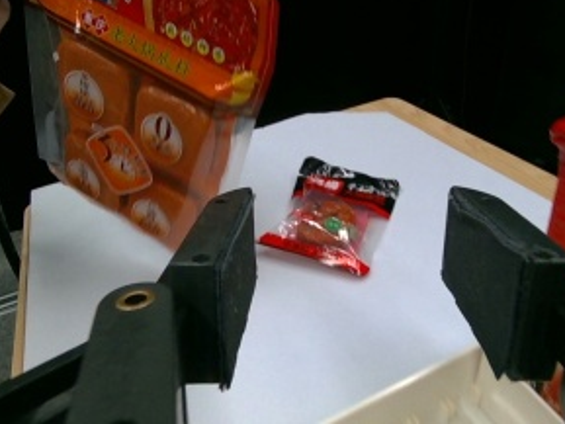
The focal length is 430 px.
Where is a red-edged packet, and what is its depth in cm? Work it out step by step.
Location: (331, 227)
Edges: (292, 200), (381, 229)
Size in the image = √((381 - 292)² + (229 - 200)²) = 94 px
Actual size ≈ 9.7 cm
Distance from the camera = focal length × actual size / size in the image = 430 × 9.7 / 94 = 44.4 cm
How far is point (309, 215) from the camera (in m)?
0.421
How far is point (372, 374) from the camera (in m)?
0.301
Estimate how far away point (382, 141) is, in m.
0.591
